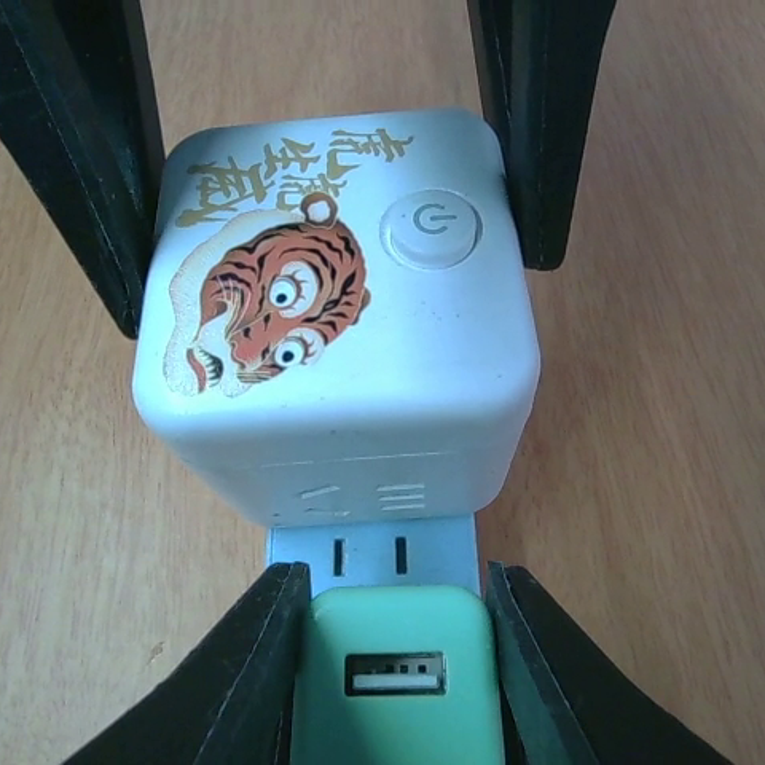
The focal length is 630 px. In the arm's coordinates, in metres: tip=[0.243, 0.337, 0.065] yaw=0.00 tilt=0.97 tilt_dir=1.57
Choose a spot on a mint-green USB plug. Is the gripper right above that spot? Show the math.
Mint-green USB plug: at (399, 684)
Spot straight below the gripper: (396, 600)
Offset right in the image: about 0.001 m
Offset up in the image: about -0.013 m
Image right, in the arm's axes = (cos(yaw), sin(yaw)) = (cos(0.00), sin(0.00)) = (1.000, 0.000)
Image up, in the arm's axes = (-sin(yaw), cos(yaw)) = (0.000, 1.000)
Move = offset right * image right + offset up * image up = 0.001 * (1.000, 0.000) + (-0.013) * (0.000, 1.000) = (0.001, -0.013) m
New position = tip + move = (0.243, 0.337) + (0.001, -0.013) = (0.244, 0.324) m
Distance to move = sqrt(0.001^2 + (-0.013)^2) = 0.013 m
Lined up (within 0.02 m)? 0.013 < 0.02, so yes
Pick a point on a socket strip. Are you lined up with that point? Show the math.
Socket strip: at (431, 550)
Spot straight below the gripper: (396, 600)
Offset right in the image: about 0.007 m
Offset up in the image: about 0.013 m
Image right, in the arm's axes = (cos(yaw), sin(yaw)) = (cos(0.00), sin(0.00)) = (1.000, 0.000)
Image up, in the arm's axes = (-sin(yaw), cos(yaw)) = (0.000, 1.000)
Move = offset right * image right + offset up * image up = 0.007 * (1.000, 0.000) + 0.013 * (0.000, 1.000) = (0.007, 0.013) m
New position = tip + move = (0.243, 0.337) + (0.007, 0.013) = (0.250, 0.350) m
Distance to move = sqrt(0.007^2 + 0.013^2) = 0.015 m
Lined up (within 0.02 m)? 0.015 < 0.02, so yes
